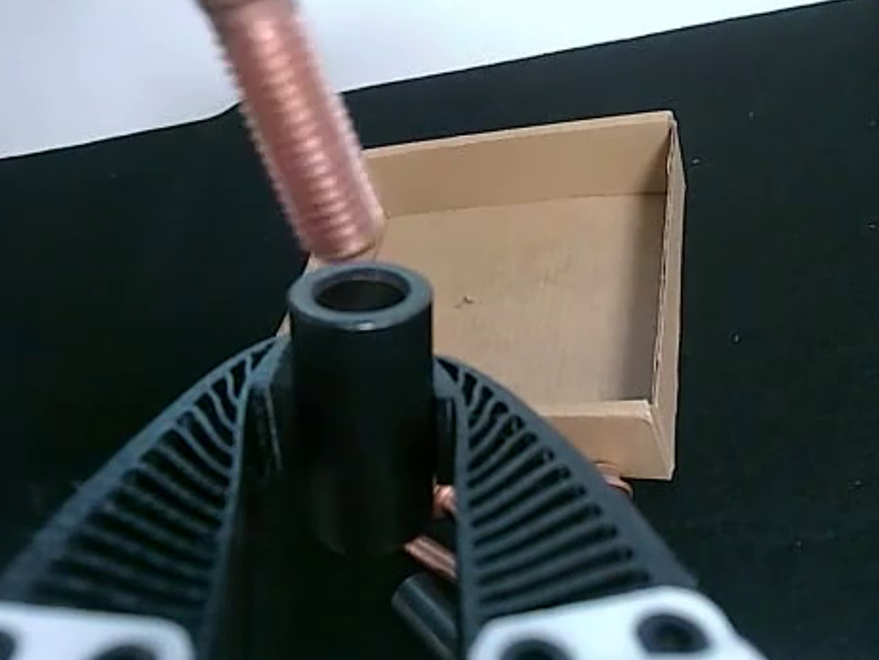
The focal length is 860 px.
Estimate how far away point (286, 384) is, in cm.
12.1
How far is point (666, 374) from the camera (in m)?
0.310
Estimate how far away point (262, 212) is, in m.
0.496
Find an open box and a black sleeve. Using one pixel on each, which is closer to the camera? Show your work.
Open box: pixel (536, 275), depth ≈ 38.1 cm
Black sleeve: pixel (353, 388), depth ≈ 11.4 cm
Comparison: 11.4 < 38.1
Closer to the camera: black sleeve
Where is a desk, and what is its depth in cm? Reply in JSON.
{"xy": [849, 275], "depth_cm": 32.8}
